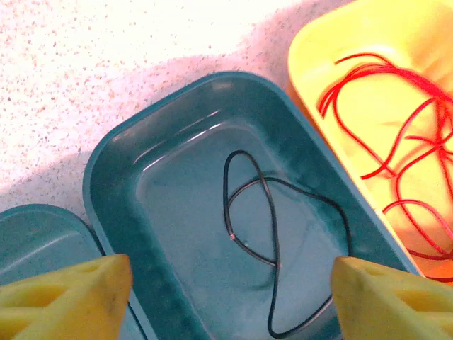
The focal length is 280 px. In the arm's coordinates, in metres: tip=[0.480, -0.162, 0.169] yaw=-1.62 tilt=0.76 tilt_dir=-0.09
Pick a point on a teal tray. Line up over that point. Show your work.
Teal tray: at (119, 185)
Going straight down, the gripper lands at: (224, 258)
Gap right in the image ≈ -0.089 m
Gap up in the image ≈ 0.059 m
Image right, in the arm's axes = (cos(yaw), sin(yaw)) = (cos(-1.62), sin(-1.62)) = (-0.049, -0.999)
Image up, in the arm's axes = (-sin(yaw), cos(yaw)) = (0.999, -0.049)
Move = gap right × image right + gap up × image up = -0.089 × (-0.049, -0.999) + 0.059 × (0.999, -0.049) = (0.063, 0.086) m
Goal = tip + move = (0.480, -0.162) + (0.063, 0.086) = (0.543, -0.076) m
Length of the move = √(0.063² + 0.086²) = 0.107 m
Lined up before the move (within 0.02 m)? 0.107 ≥ 0.02, so no
